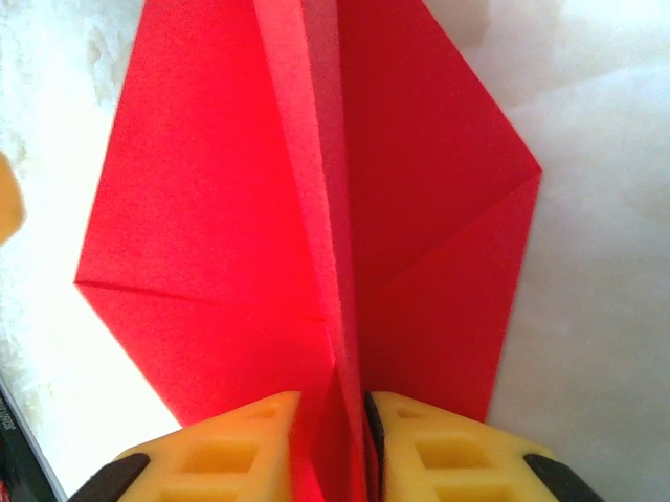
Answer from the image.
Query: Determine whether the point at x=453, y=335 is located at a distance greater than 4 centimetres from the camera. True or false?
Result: True.
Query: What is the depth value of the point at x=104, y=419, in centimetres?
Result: 20.8 centimetres.
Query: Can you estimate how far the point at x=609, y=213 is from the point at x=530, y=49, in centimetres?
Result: 3.1 centimetres.
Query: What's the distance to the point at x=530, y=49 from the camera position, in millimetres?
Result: 70 millimetres.
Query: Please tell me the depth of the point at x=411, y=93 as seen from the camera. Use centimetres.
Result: 7.9 centimetres.
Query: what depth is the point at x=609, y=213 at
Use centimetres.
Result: 6.6 centimetres.
